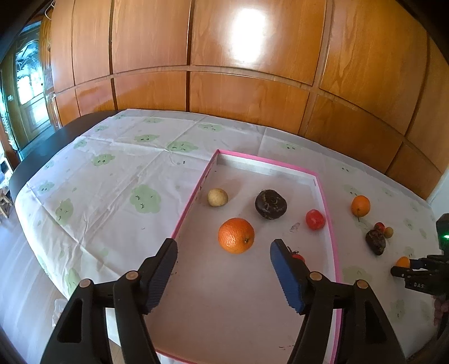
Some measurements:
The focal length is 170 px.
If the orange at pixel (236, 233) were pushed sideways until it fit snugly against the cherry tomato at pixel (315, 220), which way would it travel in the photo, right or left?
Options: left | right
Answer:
right
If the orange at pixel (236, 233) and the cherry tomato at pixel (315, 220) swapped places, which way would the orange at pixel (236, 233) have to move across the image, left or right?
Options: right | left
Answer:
right
